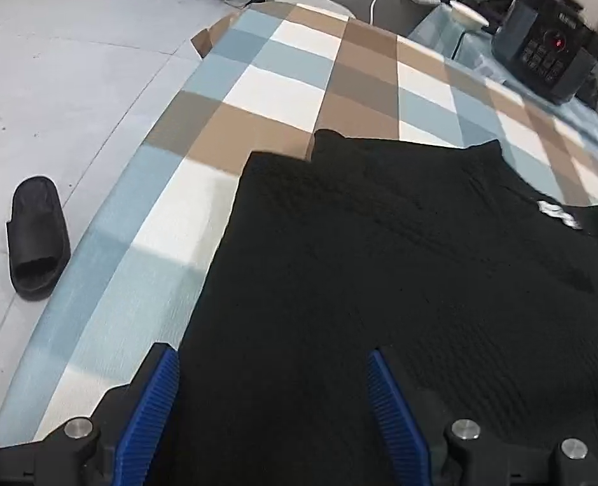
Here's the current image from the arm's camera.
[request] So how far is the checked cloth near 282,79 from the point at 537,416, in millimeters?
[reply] About 326 mm, straight-line.
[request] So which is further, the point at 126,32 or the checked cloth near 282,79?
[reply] It would be the point at 126,32.
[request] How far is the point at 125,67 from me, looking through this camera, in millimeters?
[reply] Approximately 1188 mm.
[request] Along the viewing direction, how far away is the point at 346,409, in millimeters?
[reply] Around 159 mm.
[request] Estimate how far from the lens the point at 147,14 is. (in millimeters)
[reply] I'd say 1458 mm.
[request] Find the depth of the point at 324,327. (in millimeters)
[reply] Looks like 180 mm.
